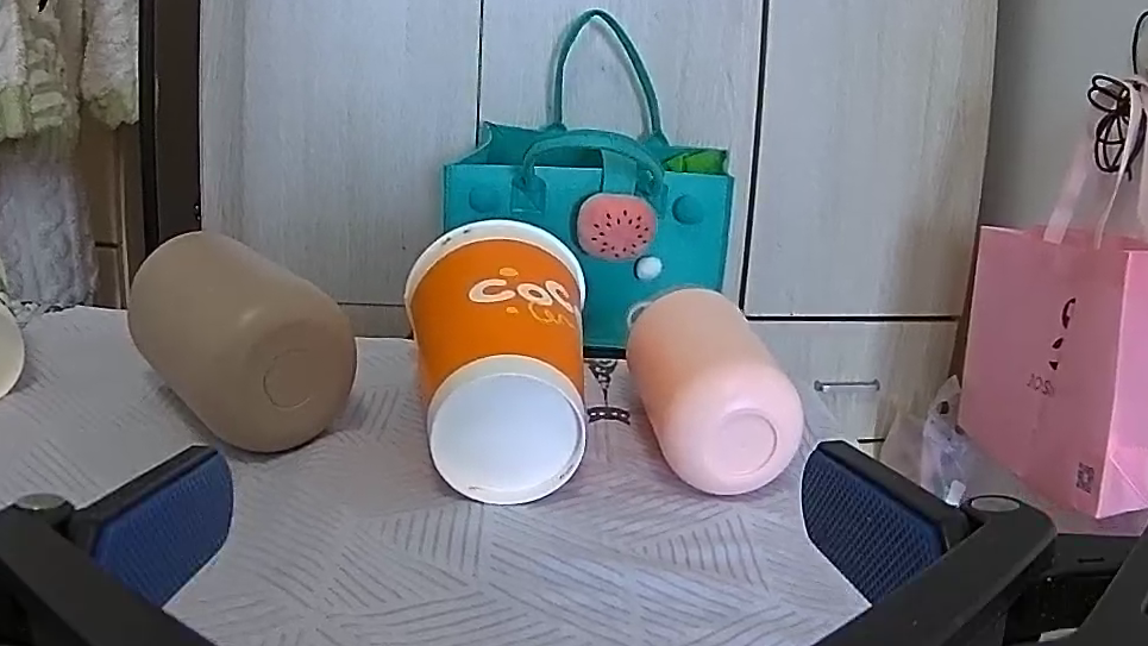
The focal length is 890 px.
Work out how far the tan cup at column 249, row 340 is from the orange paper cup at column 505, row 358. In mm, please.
About 100 millimetres
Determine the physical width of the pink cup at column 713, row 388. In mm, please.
About 57 millimetres
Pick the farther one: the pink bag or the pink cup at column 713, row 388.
The pink bag
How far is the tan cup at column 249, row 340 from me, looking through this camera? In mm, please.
About 334 millimetres
